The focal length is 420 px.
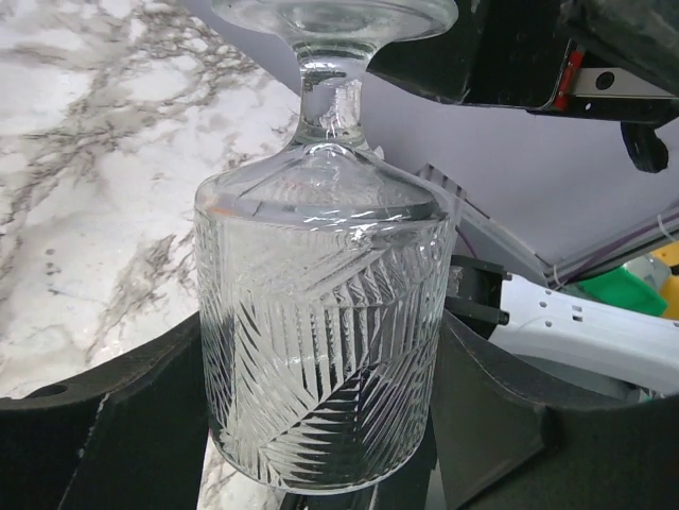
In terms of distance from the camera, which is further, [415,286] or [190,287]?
[190,287]

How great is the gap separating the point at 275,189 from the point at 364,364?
0.044m

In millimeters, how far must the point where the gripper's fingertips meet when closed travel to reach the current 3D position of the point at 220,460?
259

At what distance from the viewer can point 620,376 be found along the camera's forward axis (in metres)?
0.360

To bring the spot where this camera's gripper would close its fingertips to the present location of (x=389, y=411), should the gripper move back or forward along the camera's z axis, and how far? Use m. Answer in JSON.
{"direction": "back", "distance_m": 0.047}

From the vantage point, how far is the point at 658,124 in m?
0.135

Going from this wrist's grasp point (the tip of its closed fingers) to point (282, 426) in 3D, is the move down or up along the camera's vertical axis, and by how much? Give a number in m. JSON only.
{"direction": "down", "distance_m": 0.021}

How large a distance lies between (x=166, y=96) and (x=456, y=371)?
484 millimetres

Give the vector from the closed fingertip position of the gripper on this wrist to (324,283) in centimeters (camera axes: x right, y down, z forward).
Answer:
(0.3, -1.4, -6.2)

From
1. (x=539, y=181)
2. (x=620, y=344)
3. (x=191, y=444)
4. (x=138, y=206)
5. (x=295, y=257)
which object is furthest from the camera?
(x=539, y=181)

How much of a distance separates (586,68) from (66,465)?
18.1 centimetres

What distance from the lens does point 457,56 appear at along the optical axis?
16.2 cm

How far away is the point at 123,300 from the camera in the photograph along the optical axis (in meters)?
0.355

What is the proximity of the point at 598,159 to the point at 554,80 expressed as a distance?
0.506m

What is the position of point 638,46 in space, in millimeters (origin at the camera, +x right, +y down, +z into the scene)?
(53, -38, 74)

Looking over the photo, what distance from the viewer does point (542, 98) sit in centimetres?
15.0

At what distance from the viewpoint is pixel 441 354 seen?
118 millimetres

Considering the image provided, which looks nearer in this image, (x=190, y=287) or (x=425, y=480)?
(x=190, y=287)

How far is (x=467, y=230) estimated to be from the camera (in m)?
0.647

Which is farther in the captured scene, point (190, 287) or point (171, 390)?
point (190, 287)

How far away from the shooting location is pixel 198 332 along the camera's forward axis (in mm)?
118

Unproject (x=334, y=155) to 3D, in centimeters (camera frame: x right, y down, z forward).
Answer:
(-0.2, -2.5, 9.8)

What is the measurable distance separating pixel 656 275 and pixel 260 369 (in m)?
0.822

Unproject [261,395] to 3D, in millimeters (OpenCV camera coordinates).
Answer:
(-19, 32, 99)

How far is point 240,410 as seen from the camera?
103mm

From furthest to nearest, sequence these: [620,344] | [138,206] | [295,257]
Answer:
[138,206], [620,344], [295,257]

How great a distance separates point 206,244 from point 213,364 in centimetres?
3.2
